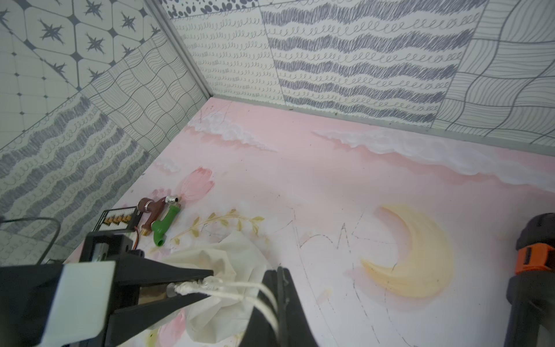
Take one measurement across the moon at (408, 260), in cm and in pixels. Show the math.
Physical size ≈ 14.4 cm
Opposite edges: (396, 294), (426, 215)
Size in pixels = √((426 - 396)² + (294 - 215)²) = 85 px
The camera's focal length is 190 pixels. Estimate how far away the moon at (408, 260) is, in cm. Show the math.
Distance = focal length × physical size / size in pixels = 190 × 14.4 / 85 = 32.2 cm
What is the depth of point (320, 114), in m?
0.606
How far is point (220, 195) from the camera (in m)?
0.528
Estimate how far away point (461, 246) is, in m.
0.324
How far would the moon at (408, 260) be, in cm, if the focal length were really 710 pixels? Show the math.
Distance = focal length × physical size / size in pixels = 710 × 14.4 / 85 = 120.3 cm
